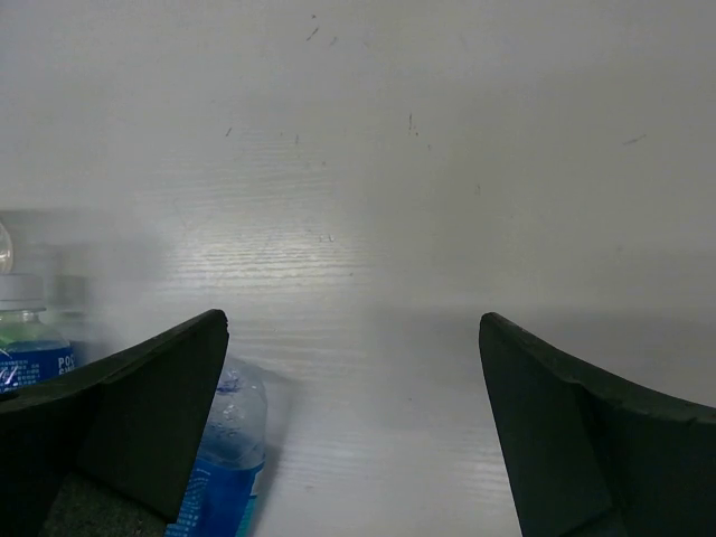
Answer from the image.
* **the blue label at [24, 368] distance from lens:** 0.248 m
* **measured fingertip distance to the blue-labelled bottle at [219, 497]:** 0.172 m
* **lateral move to align with the blue label at [24, 368]:** 0.191 m to the left
